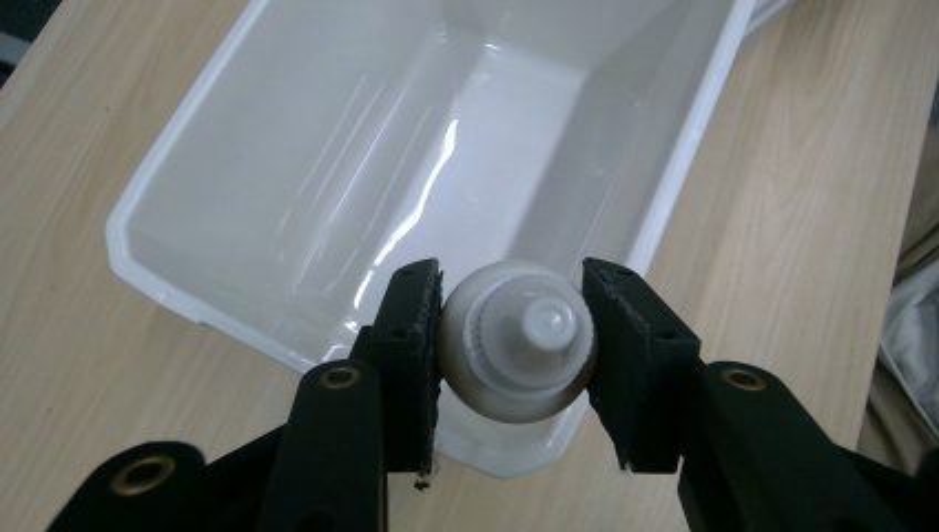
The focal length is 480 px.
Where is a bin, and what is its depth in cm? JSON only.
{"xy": [421, 167], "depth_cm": 30.8}
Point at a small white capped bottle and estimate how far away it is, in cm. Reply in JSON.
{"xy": [517, 338], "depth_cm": 7.9}
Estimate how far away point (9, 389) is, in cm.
29.8
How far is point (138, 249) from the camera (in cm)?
17.7
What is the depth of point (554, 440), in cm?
14.3
